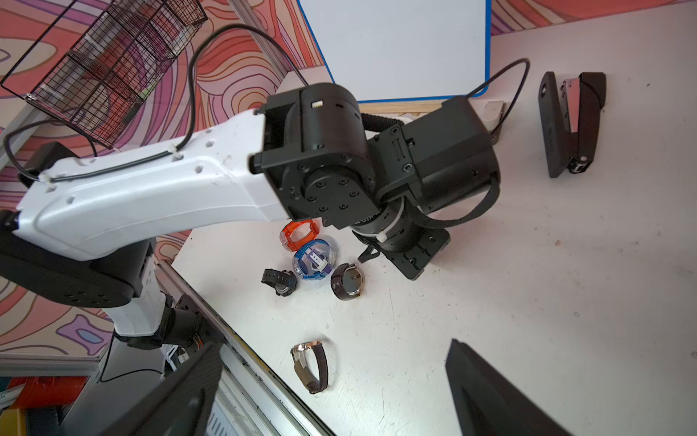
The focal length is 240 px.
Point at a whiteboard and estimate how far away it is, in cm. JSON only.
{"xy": [398, 49], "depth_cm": 40.9}
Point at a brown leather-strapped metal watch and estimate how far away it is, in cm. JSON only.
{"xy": [316, 386], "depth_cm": 35.0}
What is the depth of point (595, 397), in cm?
23.9
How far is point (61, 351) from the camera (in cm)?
59.5
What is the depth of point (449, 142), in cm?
17.3
